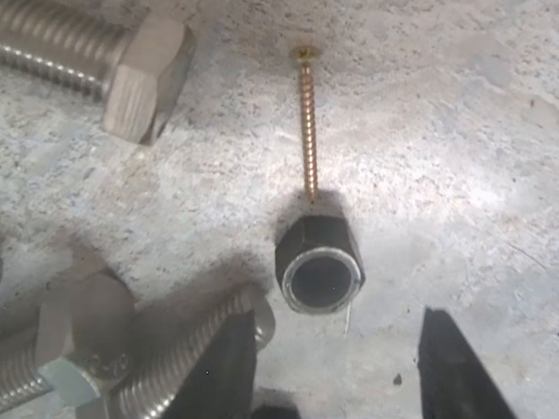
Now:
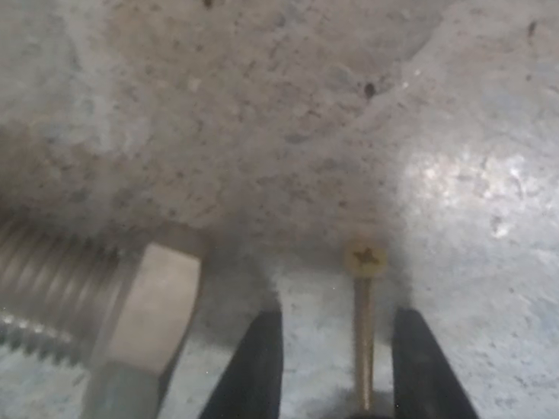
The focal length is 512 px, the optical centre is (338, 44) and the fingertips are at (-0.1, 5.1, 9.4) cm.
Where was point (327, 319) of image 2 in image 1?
[280, 120]
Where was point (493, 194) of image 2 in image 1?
[397, 9]
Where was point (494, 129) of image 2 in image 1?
out of view
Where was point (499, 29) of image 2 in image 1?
out of view
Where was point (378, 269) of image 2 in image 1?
[316, 72]
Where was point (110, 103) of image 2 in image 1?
out of view
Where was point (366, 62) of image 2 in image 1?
out of view
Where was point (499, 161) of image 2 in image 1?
out of view
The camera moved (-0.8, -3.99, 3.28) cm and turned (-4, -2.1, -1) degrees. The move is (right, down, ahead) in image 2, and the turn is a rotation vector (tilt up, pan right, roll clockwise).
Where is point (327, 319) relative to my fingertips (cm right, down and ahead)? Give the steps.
Same point in image 1: (280, 120)
Lens distortion: small
Without the rotation = (280, 120) rotated by (4, 2.1, 1) degrees = (298, 83)
Parallax in y = 83 - 319 = -236 px
Pixels from centre = 83 - 44 = 39 px
Depth = (focal length * move down - pixels from centre * move ahead) / parallax = (512 * (-3.99) - 39 * 3.28) / (-236) = (-2042.88 - 127.92) / (-236) = -2170.8 / (-236) = 9.2 cm
Right of the camera ≈ -0.2 cm
Down from the camera ≈ 4.6 cm
Offset = (right, down, depth) - fingertips = (-0.2, 4.6, 9.2) - (-0.1, 5.1, 9.4) = (-0.1, -0.5, -0.2) cm
Between the fingers? yes
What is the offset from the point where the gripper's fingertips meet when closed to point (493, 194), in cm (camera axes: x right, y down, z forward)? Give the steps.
Same point in image 1: (397, 9)
Lens distortion: small
Without the rotation = (397, 9) rotated by (4, 2.1, 1) degrees = (418, -26)
Parallax in y = -26 - 194 = -220 px
Pixels from centre = -26 - 44 = -70 px
Depth = (focal length * move down - pixels from centre * move ahead) / parallax = (512 * (-3.99) - (-70) * 3.28) / (-220) = (-2042.88 - (-229.6)) / (-220) = -1813.28 / (-220) = 8.2 cm
Right of the camera = (x - centre x) * depth / focal length = (493 - 338) * 8.2 / 512 = 2.5 cm
Down from the camera = (y - centre y) * depth / focal length = (194 - 44) * 8.2 / 512 = 2.4 cm
Offset = (right, down, depth) - fingertips = (2.5, 2.4, 8.2) - (-0.1, 5.1, 9.4) = (2.6, -2.7, -1.2) cm
Between the fingers? no
